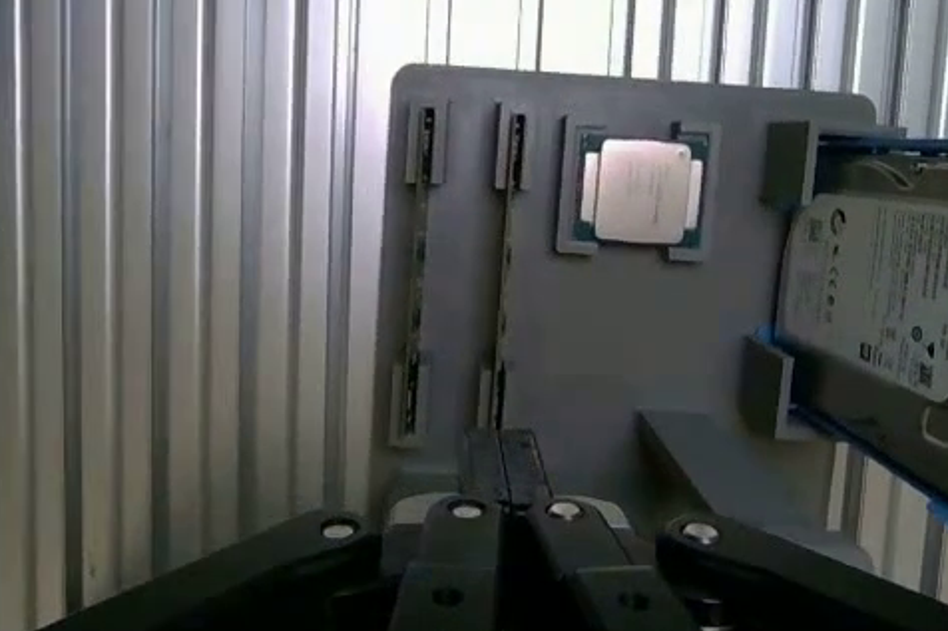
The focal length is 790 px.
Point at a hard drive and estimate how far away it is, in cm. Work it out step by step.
Pixel: (925, 265)
Edge pixels: (923, 158), (923, 486)
Span in the image = 486 - 158 = 328 px
Physical span ~ 10.2 cm
Distance from the camera = focal length * physical span / span in the image = 790 * 10.2 / 328 = 24.6 cm
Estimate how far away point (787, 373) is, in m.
0.304
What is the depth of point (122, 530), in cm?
35.7
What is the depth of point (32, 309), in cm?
35.0
